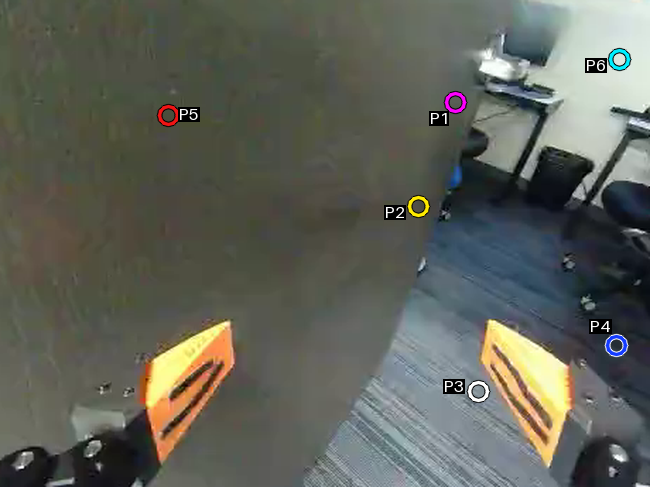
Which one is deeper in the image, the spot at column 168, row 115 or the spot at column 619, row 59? The spot at column 619, row 59.
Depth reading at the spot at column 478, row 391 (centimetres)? 113.8 cm.
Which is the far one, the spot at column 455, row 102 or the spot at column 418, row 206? The spot at column 418, row 206.
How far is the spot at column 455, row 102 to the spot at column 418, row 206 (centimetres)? 19.3 cm.
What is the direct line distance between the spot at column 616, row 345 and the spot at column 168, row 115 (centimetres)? 191.4 cm.
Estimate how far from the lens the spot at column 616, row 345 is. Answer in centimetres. 138.8 cm.
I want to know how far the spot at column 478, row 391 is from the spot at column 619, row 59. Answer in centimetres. 247.5 cm.
